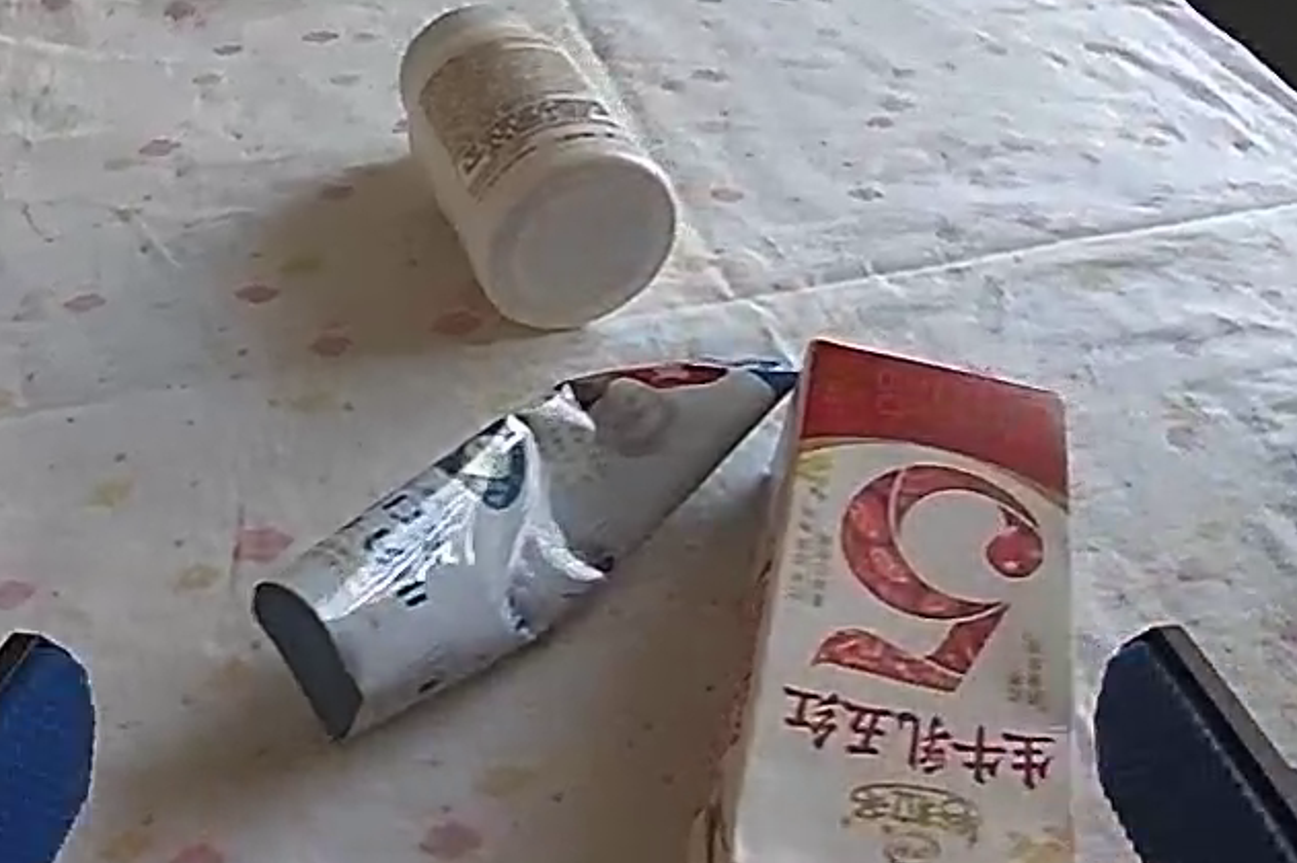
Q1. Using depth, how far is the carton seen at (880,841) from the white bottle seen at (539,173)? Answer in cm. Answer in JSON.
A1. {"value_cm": 15.1}

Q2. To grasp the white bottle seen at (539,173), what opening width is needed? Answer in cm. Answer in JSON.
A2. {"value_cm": 4.2}

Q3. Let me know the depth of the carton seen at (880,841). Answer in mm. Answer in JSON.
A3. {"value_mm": 159}

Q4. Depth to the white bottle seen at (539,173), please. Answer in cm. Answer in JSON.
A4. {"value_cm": 26.1}

